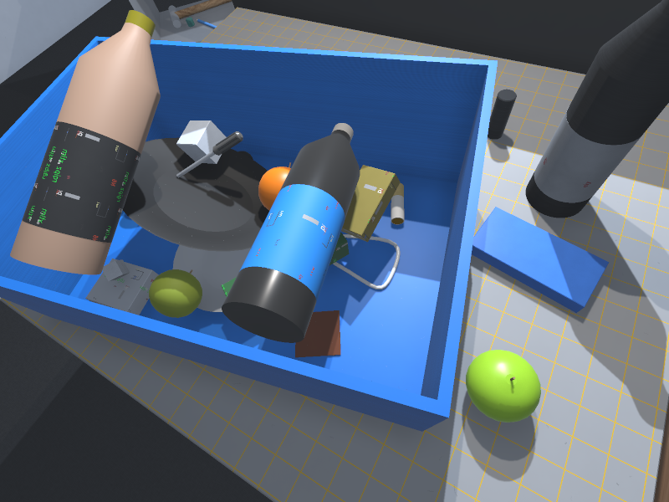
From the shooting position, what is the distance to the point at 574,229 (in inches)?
21.70

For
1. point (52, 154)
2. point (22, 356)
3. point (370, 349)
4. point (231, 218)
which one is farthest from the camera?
point (22, 356)

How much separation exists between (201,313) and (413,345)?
0.321m

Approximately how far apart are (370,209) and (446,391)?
0.271 metres

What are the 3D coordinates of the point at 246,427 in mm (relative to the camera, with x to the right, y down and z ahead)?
(-116, 232, 475)

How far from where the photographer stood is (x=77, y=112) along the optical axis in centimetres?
39.0

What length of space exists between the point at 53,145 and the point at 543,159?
62.2 cm

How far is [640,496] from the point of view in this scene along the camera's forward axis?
1.287ft

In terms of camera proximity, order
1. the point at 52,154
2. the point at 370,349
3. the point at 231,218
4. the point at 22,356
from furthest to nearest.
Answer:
the point at 22,356, the point at 231,218, the point at 370,349, the point at 52,154

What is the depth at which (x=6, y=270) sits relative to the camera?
50.6cm

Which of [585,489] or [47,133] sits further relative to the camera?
[47,133]

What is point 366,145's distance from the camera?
23.62 inches

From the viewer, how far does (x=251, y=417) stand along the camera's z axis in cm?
48.0

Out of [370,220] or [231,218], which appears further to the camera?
[231,218]

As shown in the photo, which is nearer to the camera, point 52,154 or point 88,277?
point 52,154

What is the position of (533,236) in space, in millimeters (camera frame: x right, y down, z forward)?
(290, -21, 527)

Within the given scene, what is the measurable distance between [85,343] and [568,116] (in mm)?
754

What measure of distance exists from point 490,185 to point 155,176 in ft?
1.768

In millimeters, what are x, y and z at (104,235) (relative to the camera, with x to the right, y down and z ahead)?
(-268, -18, 422)

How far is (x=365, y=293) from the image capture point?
0.541 metres

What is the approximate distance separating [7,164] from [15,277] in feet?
0.521

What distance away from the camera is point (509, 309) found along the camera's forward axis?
50.6 cm

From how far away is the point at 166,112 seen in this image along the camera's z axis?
672mm
